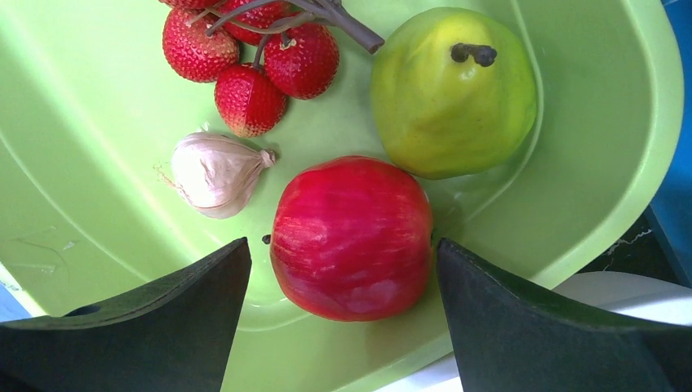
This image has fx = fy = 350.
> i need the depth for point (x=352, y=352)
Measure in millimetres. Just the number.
166
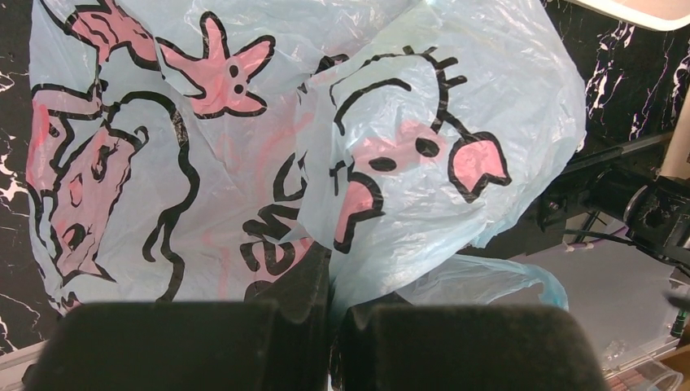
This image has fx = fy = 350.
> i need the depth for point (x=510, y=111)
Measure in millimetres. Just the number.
103
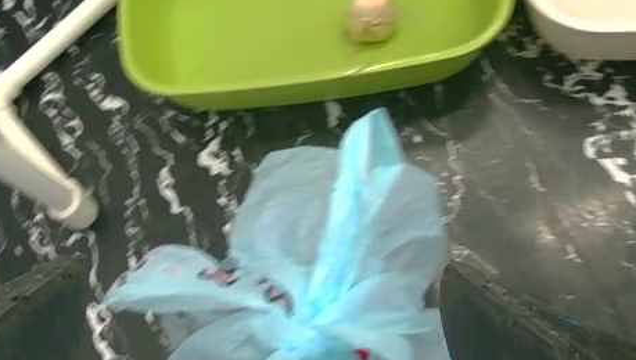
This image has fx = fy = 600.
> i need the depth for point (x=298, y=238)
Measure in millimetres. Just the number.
344
